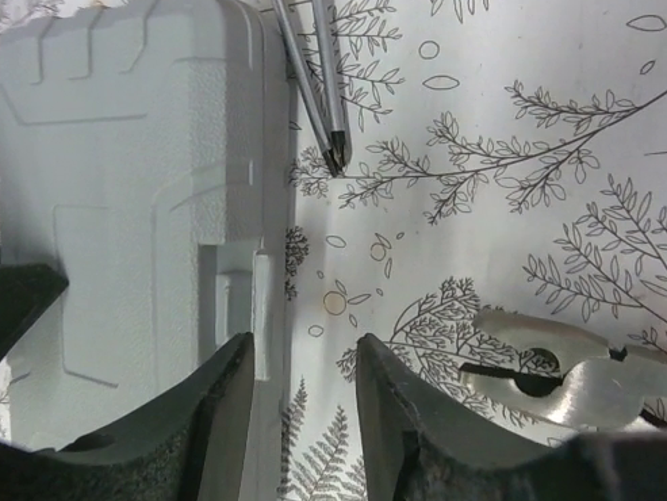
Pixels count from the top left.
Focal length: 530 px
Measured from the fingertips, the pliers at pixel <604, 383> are 8cm away.
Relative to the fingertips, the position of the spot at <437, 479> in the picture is lower.
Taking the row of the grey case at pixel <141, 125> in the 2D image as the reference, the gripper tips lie below it.
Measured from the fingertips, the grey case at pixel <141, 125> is 9cm away.
